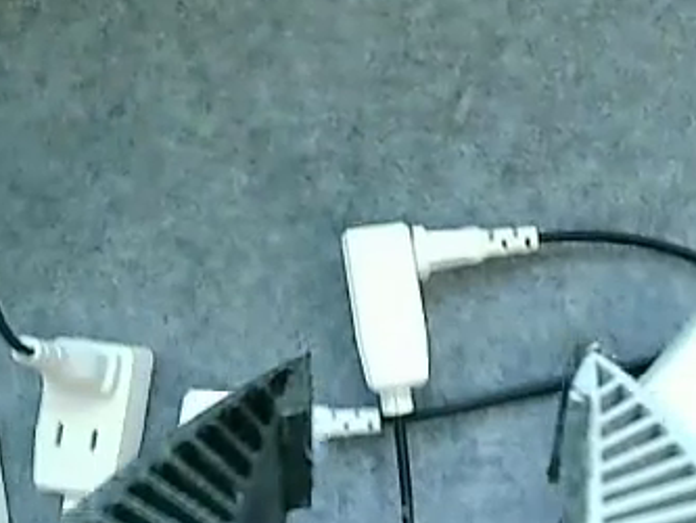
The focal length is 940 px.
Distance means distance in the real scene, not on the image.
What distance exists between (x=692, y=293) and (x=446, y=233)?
0.08m

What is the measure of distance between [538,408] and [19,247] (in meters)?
0.19

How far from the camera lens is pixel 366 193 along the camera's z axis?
313mm

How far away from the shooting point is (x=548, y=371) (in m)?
0.29

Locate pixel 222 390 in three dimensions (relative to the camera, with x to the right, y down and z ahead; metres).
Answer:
(-0.042, 0.043, 0.314)

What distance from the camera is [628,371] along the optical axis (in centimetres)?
28.9

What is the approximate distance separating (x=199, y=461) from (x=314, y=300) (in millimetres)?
200

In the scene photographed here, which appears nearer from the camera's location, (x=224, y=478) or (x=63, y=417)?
(x=224, y=478)

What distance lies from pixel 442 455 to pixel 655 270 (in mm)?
88

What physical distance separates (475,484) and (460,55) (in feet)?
0.46

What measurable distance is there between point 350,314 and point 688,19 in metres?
0.14

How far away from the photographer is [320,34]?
1.060ft

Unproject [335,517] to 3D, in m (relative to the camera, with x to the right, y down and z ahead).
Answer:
(-0.004, 0.082, 0.302)

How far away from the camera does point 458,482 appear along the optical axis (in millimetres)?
295

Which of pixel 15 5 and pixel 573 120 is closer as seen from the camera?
pixel 573 120

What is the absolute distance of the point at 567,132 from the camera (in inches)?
11.90

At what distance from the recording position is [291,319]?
31.2 cm

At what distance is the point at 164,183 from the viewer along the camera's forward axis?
32.8 centimetres

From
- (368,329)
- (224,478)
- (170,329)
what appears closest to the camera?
(224,478)

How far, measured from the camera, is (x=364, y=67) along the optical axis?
31.8 cm

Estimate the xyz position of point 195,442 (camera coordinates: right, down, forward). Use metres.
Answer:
(-0.018, 0.022, 0.114)

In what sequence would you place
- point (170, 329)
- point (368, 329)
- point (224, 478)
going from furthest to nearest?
1. point (170, 329)
2. point (368, 329)
3. point (224, 478)

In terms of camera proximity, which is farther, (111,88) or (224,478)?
(111,88)
